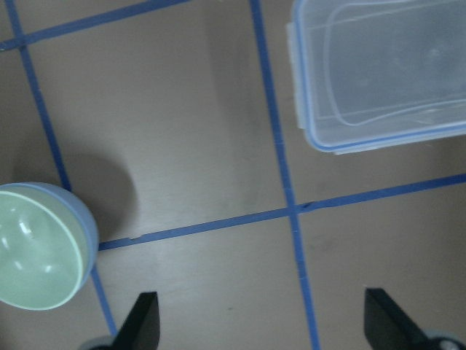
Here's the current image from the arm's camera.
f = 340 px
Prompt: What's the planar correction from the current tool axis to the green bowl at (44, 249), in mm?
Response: Left by 232 millimetres, then down by 54 millimetres.

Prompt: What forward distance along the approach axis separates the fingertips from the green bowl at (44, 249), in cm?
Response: About 22.5 centimetres.

